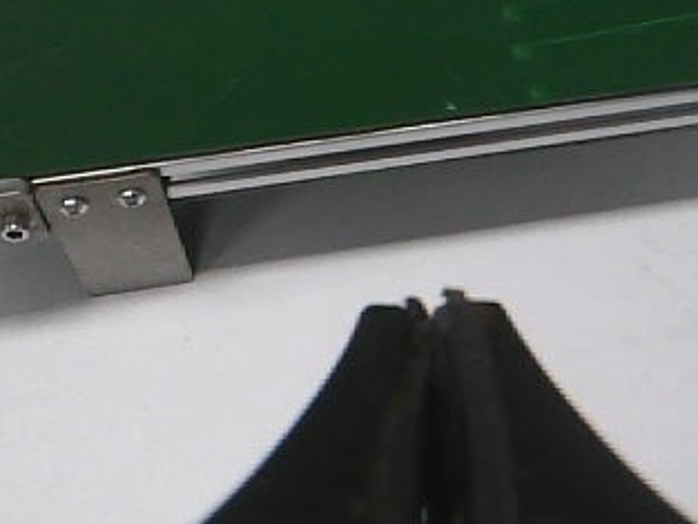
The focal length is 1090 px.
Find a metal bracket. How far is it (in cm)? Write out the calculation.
Position in the image: (112, 224)
Edges: (57, 239), (171, 221)
Size in the image = sqrt((171 - 57)^2 + (239 - 221)^2) = 115 px
Physical size ≈ 3.3 cm
Depth = focal length * physical size / size in the image = 1090 * 3.3 / 115 = 31.3 cm
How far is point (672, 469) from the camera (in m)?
0.331
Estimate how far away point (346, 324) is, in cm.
35.3
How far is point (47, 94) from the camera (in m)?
0.312
